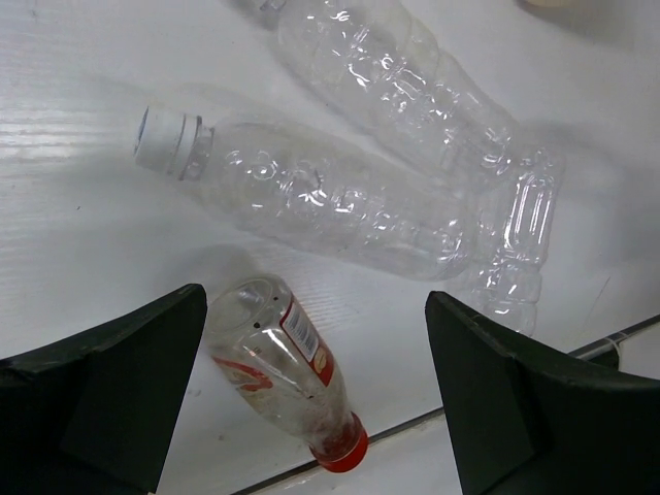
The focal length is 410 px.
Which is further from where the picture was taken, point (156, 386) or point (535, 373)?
point (156, 386)

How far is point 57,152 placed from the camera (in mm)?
193

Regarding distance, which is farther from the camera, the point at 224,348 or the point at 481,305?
the point at 481,305

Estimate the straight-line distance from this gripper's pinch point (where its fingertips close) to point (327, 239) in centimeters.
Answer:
12.9

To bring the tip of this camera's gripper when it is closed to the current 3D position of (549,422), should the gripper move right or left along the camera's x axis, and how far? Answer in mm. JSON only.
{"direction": "right", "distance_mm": 42}

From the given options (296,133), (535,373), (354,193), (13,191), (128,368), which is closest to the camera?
(535,373)

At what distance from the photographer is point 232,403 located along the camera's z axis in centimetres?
26.2

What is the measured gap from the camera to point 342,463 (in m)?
0.268

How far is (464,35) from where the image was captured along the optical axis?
30.7 cm

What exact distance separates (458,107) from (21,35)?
0.275 m

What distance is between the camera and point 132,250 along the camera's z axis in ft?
0.711

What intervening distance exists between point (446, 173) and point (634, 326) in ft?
1.378

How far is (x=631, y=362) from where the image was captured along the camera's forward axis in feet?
1.801

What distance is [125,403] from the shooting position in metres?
0.095

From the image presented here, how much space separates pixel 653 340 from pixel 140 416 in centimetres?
69.7

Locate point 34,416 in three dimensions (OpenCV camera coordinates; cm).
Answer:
(-4.9, 2.7, 6.6)

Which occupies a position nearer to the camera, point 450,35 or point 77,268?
point 77,268

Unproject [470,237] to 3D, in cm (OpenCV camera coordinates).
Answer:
(12.1, -1.2, 34.7)

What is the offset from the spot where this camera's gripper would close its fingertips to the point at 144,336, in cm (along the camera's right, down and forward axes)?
(-4.2, 0.5, -4.6)

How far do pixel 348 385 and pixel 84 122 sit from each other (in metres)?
0.240

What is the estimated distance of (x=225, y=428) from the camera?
26.2 cm

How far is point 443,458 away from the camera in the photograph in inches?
14.82

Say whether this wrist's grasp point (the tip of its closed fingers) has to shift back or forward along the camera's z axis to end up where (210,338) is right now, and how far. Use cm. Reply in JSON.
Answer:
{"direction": "forward", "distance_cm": 6.7}

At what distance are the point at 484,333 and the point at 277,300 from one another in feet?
0.439

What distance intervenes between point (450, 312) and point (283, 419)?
0.161m

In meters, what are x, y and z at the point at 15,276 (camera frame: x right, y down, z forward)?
(-0.151, 0.012, 0.193)

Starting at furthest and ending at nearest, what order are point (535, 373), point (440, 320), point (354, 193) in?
point (354, 193) > point (440, 320) > point (535, 373)
